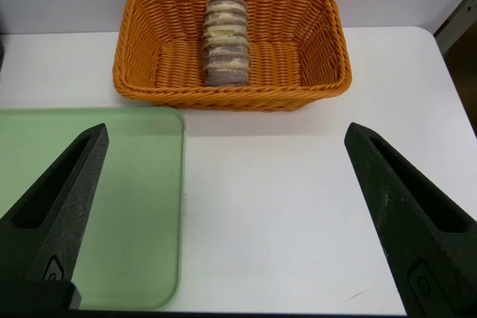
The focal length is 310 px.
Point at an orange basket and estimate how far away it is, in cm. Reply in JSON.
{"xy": [299, 64], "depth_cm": 47.9}
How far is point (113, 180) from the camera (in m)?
0.421
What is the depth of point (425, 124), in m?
0.441
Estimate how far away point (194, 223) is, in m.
0.392
